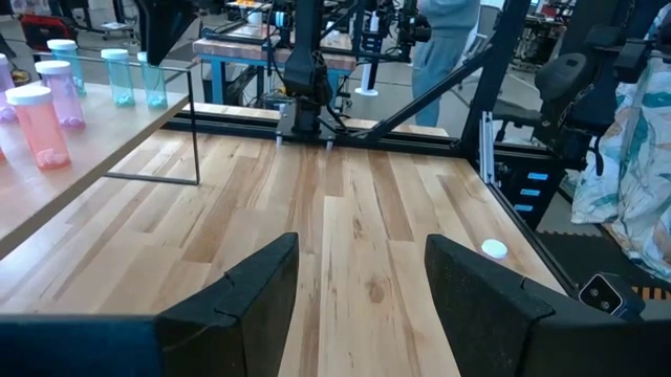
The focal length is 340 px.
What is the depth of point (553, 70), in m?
2.129
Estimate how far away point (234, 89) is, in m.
2.050
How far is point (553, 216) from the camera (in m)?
2.241
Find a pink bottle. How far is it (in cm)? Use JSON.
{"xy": [31, 98], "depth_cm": 25.5}
